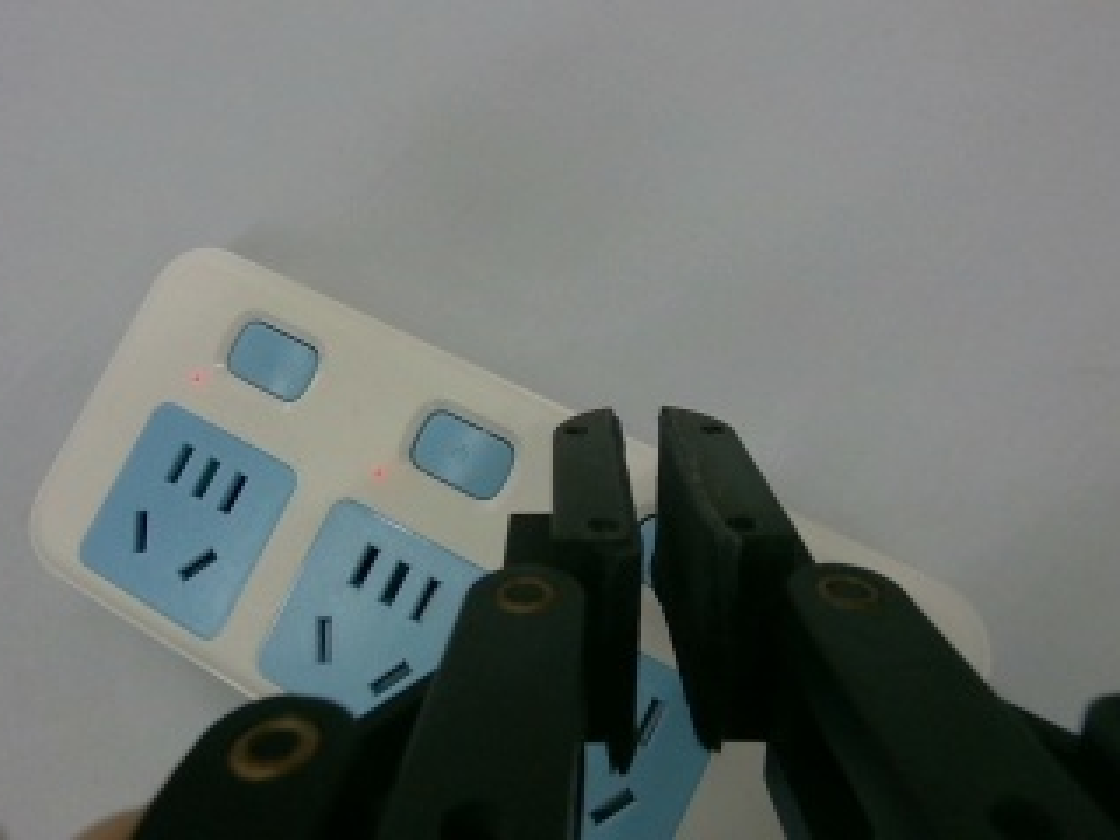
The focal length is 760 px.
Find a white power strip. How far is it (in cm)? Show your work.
Location: (302, 463)
Endpoints: (204, 665), (388, 327)
Apparent size = sqrt((388 - 204)^2 + (665 - 327)^2) = 385 px
Real size ≈ 7.0 cm
Distance from the camera = focal length * real size / apparent size = 760 * 7.0 / 385 = 13.8 cm
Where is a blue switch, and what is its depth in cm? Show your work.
Location: (467, 456)
Endpoints: (422, 435), (506, 477)
Apparent size = sqrt((506 - 422)^2 + (477 - 435)^2) = 94 px
Real size ≈ 1.8 cm
Distance from the camera = focal length * real size / apparent size = 760 * 1.8 / 94 = 14.6 cm
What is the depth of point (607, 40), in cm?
18.1
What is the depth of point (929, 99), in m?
0.166
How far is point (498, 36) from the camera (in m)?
0.186
